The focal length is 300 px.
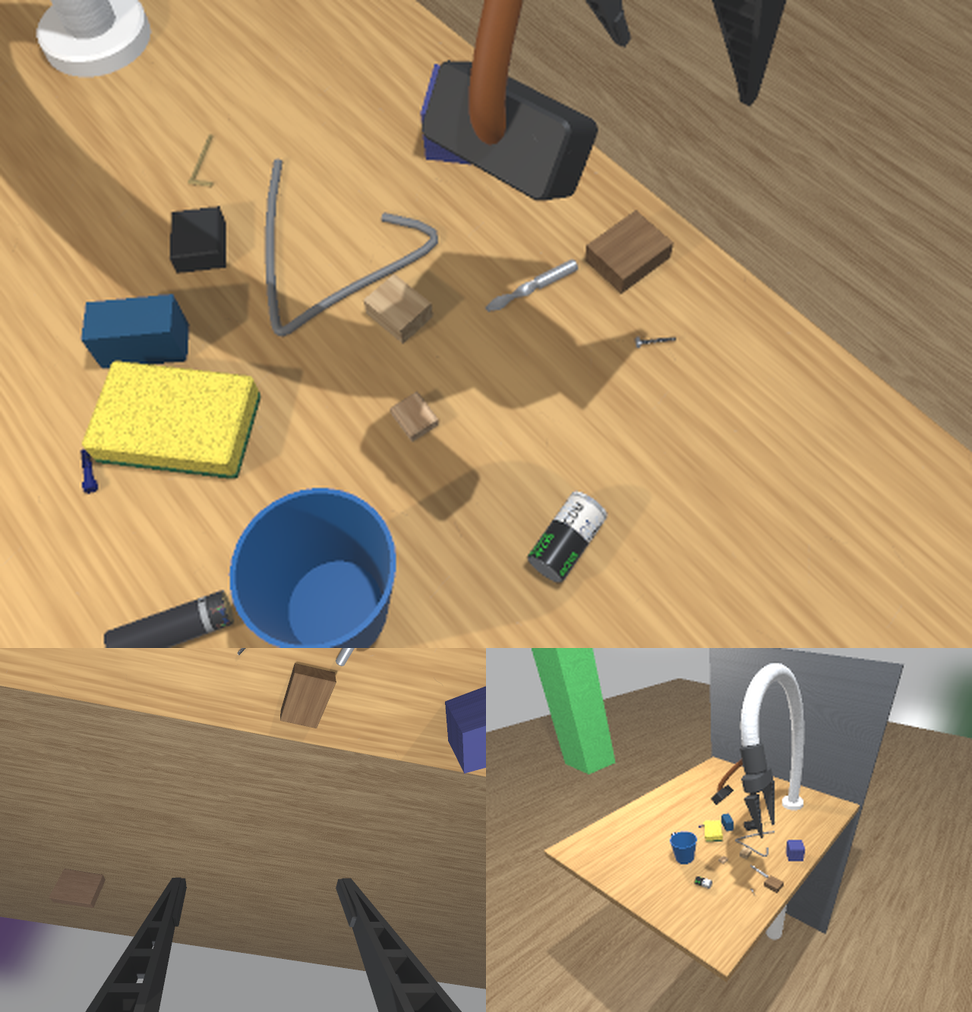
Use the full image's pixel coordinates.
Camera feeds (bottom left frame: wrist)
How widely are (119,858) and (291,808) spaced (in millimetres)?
1522

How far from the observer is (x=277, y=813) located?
5.860ft

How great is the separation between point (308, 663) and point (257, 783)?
133.3cm

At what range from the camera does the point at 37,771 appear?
5.608ft

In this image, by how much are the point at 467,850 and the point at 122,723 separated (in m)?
2.120

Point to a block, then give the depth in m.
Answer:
(306,695), 0.278 m

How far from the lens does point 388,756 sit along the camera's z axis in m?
0.346

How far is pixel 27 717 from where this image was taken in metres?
1.418

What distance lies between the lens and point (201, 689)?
12.00 inches

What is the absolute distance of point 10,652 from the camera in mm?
295

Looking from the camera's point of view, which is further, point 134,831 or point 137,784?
point 134,831

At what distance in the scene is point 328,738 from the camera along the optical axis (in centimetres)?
33.5

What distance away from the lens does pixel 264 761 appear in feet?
4.867

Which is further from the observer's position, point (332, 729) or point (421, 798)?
point (421, 798)

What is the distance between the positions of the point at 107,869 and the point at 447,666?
2762 millimetres

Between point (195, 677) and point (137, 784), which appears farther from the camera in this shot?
point (137, 784)

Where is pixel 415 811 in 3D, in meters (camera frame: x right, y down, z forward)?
(0.949, -0.103, 1.649)

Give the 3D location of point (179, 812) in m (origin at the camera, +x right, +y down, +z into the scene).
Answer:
(-0.402, -0.112, 1.873)
